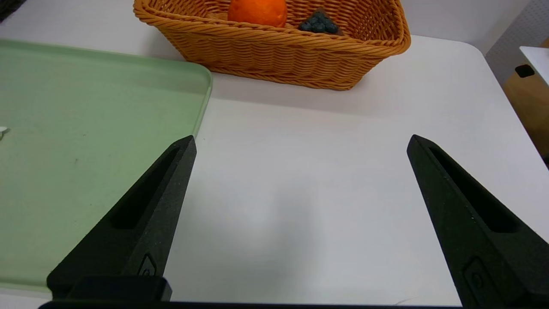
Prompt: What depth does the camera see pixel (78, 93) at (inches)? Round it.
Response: Pixel (78, 93) is at a depth of 13 inches.

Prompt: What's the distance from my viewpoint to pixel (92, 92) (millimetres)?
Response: The estimated depth of pixel (92, 92) from the camera is 325 millimetres.

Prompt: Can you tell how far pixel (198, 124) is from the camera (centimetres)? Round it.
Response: Pixel (198, 124) lies at roughly 31 centimetres from the camera.

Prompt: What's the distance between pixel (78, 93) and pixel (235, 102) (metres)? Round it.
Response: The actual distance between pixel (78, 93) and pixel (235, 102) is close to 0.18 metres.

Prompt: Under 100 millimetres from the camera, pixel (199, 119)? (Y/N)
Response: N.

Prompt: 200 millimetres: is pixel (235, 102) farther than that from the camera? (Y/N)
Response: Y.

